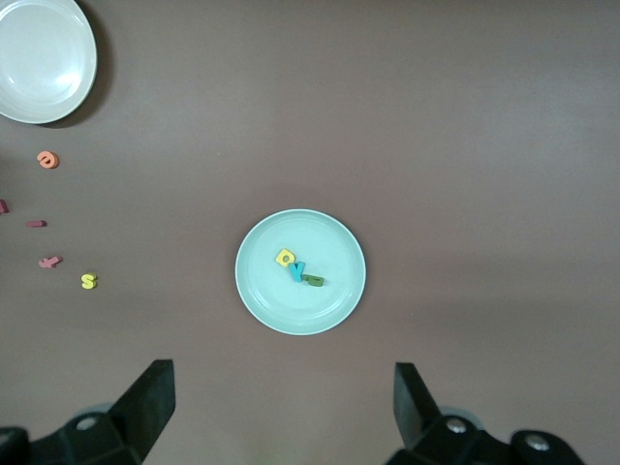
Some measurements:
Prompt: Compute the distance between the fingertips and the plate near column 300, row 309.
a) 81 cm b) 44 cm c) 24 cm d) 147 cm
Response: b) 44 cm

